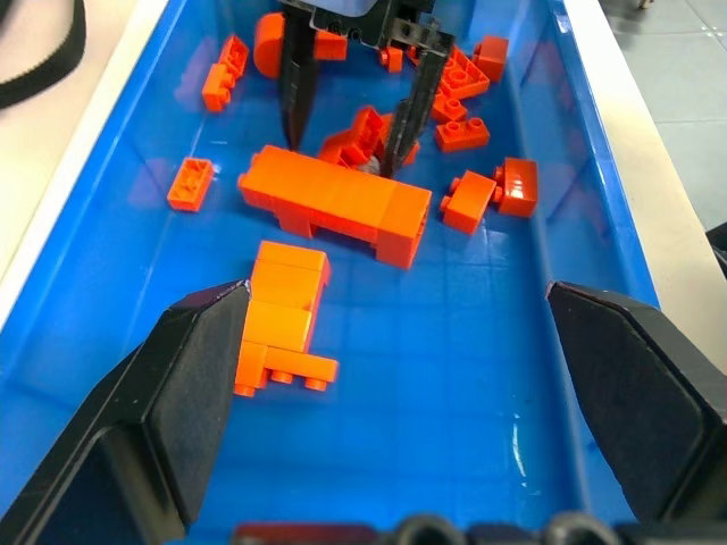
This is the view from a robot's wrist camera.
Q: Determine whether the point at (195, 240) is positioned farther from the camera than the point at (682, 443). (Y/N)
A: Y
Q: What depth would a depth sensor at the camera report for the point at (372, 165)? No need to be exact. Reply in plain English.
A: The depth is 24 cm.
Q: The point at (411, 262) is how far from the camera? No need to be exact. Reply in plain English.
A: 23 cm, roughly.
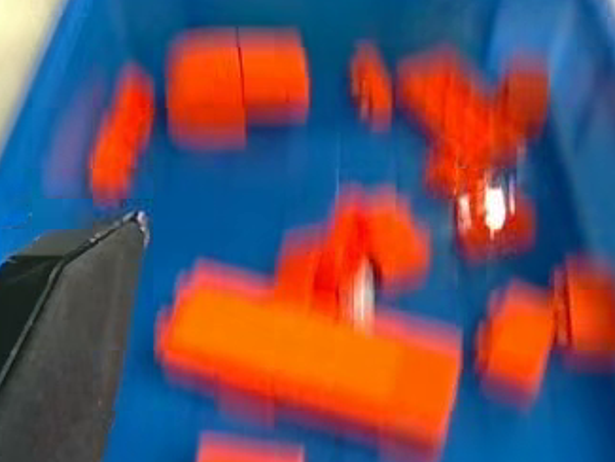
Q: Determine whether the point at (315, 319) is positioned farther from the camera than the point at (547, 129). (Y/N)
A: N
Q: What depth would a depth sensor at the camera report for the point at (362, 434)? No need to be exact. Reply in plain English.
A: The depth is 24 cm.
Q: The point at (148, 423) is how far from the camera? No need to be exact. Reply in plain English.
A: 24 cm, roughly.
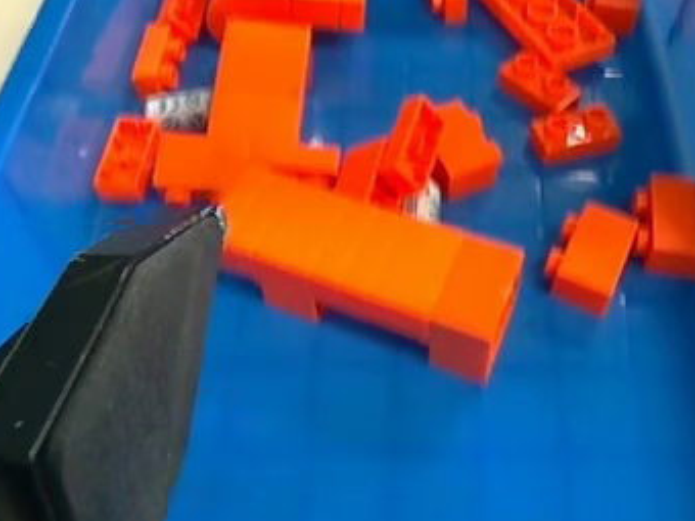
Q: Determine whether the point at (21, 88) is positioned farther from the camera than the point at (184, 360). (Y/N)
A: Y
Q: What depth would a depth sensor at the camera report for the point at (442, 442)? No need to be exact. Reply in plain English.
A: The depth is 22 cm.
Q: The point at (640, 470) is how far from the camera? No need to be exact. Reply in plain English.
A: 21 cm, roughly.
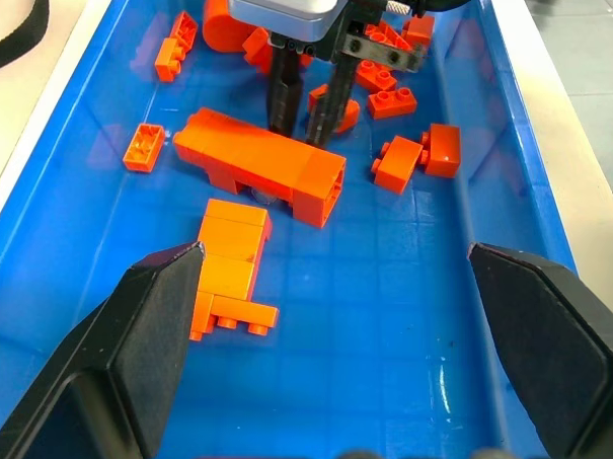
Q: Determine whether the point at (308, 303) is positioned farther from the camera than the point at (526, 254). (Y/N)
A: Y
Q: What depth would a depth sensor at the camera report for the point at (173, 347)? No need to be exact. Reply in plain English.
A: The depth is 8 cm.
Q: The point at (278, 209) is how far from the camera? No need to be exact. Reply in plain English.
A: 23 cm, roughly.
